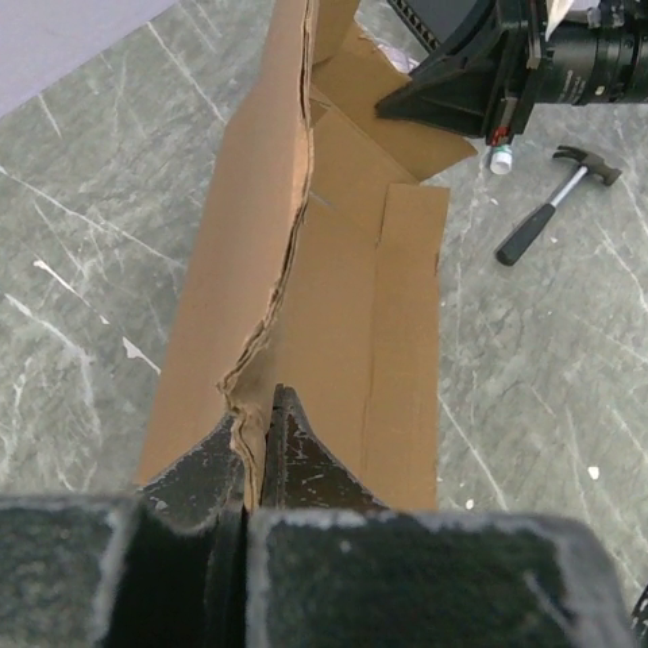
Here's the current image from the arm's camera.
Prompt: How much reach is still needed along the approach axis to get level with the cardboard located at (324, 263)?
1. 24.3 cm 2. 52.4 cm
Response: 1

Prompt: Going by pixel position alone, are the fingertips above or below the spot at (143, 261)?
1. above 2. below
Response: 2

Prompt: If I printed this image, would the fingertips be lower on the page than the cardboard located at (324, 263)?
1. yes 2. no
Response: 1

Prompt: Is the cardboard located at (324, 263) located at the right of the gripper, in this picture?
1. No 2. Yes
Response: 2

